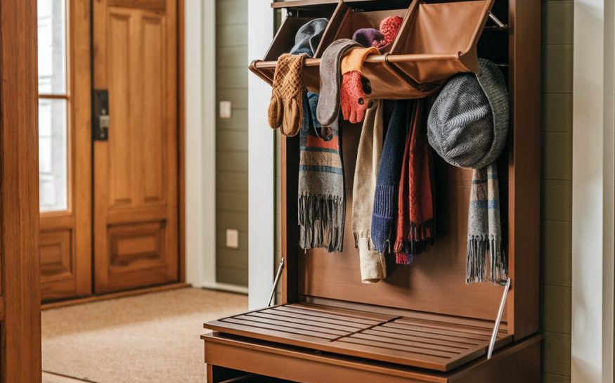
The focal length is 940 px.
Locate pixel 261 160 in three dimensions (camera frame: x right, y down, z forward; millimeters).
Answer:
(-153, -103, 3139)

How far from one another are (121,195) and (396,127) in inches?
122

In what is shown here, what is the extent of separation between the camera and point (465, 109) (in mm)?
2369

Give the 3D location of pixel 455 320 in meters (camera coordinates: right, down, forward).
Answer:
(0.42, 0.36, 2.64)

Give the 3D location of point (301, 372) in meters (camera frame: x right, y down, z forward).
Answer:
(-0.02, 0.47, 2.44)

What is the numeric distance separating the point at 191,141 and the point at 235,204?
0.48 meters

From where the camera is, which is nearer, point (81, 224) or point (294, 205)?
point (294, 205)

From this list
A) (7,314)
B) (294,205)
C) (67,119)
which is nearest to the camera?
(7,314)

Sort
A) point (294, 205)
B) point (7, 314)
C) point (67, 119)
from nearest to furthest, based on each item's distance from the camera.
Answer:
point (7, 314), point (294, 205), point (67, 119)

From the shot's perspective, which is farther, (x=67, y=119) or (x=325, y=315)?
(x=67, y=119)

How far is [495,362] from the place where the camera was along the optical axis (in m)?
2.36

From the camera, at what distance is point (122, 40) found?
5296 millimetres

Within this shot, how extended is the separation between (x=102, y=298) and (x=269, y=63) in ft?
9.86

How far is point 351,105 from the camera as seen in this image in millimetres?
2421

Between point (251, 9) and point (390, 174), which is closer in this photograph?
point (390, 174)

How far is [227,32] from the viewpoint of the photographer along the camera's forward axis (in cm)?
536

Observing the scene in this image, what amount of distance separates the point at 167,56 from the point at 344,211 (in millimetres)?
3055

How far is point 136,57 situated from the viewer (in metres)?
5.37

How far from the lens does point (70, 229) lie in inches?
204

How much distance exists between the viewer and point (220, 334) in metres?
2.63

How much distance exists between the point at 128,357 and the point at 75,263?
128 cm

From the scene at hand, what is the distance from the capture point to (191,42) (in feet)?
18.1

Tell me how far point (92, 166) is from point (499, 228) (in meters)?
3.26
